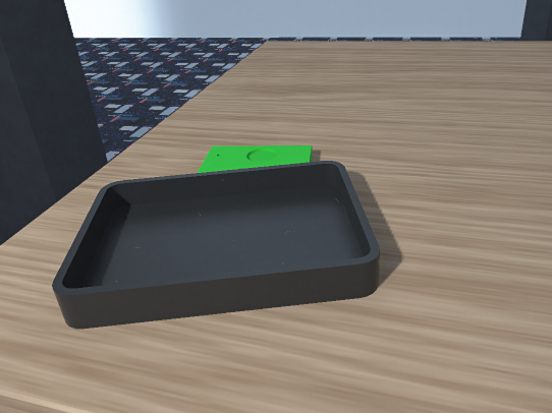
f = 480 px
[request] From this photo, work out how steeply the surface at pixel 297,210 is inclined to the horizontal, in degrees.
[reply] approximately 0 deg
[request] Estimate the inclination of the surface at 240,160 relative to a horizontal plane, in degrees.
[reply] approximately 1 deg
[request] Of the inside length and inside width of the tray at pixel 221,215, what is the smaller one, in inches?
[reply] approximately 5 inches
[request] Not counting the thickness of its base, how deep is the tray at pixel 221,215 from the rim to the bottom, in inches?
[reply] approximately 1 inch
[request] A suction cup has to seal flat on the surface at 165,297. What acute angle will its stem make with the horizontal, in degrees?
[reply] approximately 0 deg
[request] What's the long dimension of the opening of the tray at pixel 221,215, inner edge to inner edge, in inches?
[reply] approximately 8 inches
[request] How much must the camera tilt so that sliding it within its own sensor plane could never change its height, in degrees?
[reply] approximately 58 deg
